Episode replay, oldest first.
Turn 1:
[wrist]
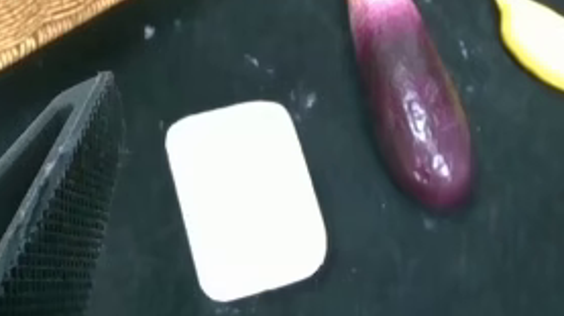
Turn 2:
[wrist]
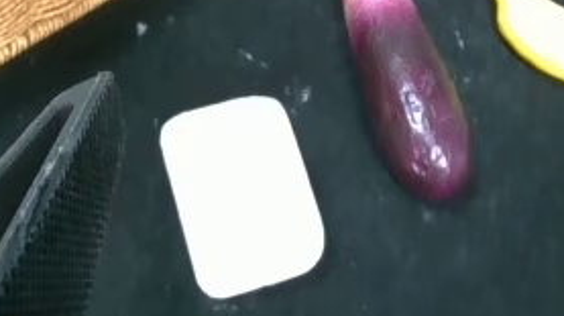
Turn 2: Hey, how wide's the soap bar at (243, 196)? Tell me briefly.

That'd be about 6.1 cm.

